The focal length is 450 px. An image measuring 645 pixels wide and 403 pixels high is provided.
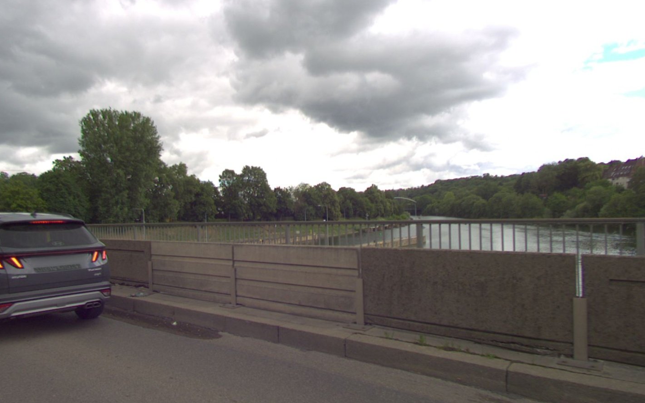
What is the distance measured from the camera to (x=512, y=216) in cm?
582

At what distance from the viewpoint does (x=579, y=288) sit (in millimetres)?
3985

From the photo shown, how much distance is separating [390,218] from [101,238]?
3.92 m

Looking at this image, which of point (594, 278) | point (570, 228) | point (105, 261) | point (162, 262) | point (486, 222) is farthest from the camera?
point (162, 262)

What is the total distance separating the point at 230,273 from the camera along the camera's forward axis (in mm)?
6416

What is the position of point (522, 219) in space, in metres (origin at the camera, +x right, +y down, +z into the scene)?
(2.37, 0.21, 5.72)

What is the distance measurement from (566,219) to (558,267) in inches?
64.6

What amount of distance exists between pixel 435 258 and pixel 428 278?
222mm

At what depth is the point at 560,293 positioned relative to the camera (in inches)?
161

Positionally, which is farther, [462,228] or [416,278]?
[462,228]

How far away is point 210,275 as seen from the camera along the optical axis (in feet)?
22.0

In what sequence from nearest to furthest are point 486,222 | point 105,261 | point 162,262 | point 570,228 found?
point 105,261
point 570,228
point 486,222
point 162,262

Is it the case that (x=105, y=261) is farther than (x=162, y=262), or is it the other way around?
(x=162, y=262)

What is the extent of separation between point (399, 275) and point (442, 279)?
46 centimetres

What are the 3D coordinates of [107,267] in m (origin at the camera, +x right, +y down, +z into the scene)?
(-2.60, 0.78, 5.24)

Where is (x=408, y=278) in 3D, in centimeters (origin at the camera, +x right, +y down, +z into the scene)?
(89, 79, 488)

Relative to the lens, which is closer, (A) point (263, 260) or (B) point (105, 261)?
(B) point (105, 261)

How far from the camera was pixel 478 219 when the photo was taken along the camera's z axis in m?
6.05

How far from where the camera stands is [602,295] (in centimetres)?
390

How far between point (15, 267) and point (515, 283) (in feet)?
16.7

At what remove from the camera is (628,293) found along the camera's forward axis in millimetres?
3818

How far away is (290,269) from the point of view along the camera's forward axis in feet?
19.0

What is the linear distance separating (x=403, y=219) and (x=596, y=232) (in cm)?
225
